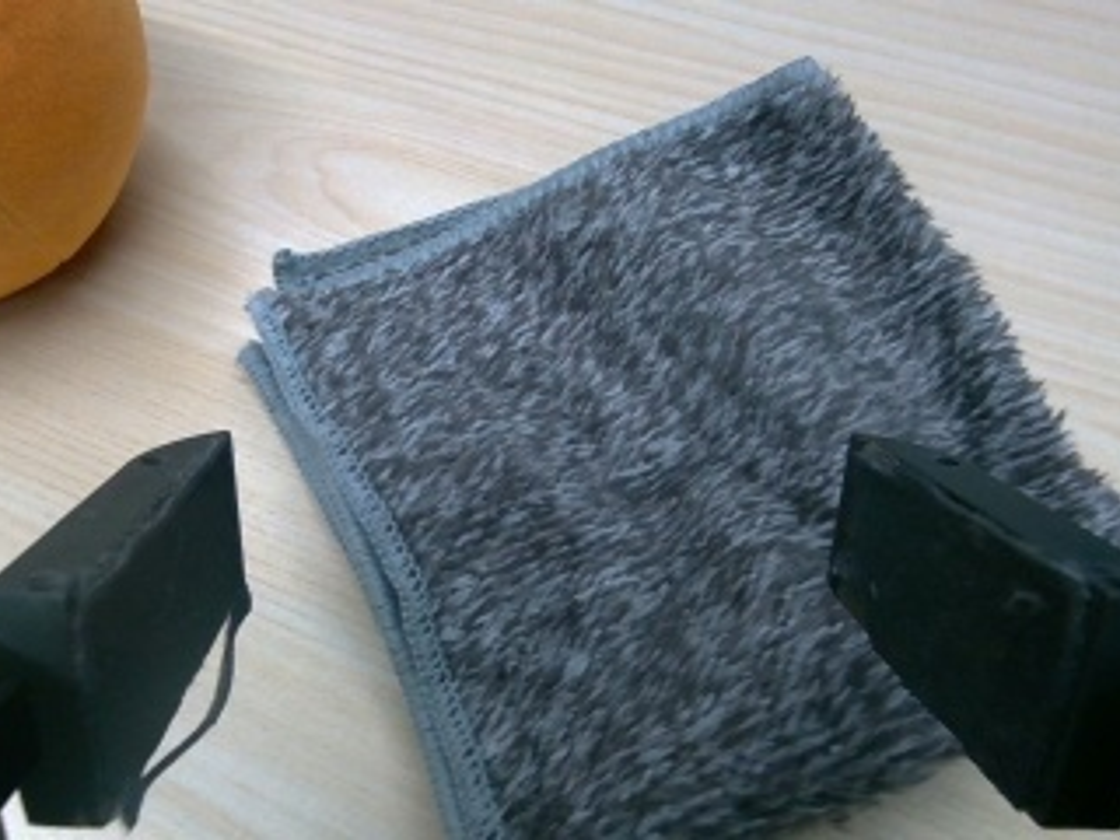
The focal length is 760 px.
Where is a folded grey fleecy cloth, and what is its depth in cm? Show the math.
Position in the image: (677, 474)
Opposite edges: (376, 615), (1010, 336)
Apparent span = √((1010 - 376)² + (615 - 336)²) = 693 px
Real span ≈ 13.3 cm
Depth = focal length · real span / apparent span = 760 · 13.3 / 693 = 14.6 cm
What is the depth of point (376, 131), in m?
0.221
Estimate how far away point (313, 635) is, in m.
0.146
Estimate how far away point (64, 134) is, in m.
0.155
